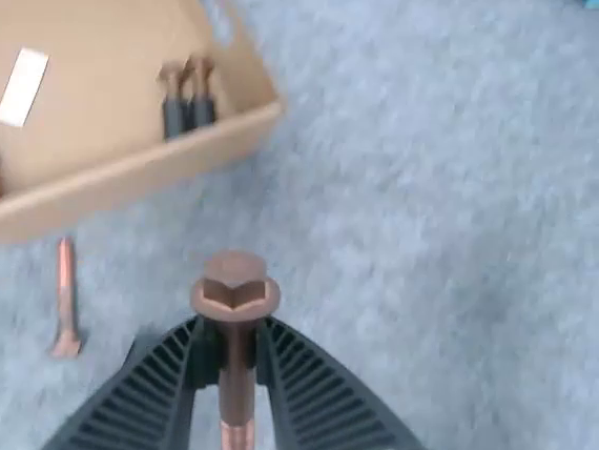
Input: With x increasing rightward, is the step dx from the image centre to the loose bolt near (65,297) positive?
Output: No.
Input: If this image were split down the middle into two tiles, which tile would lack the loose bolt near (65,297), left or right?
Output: Right.
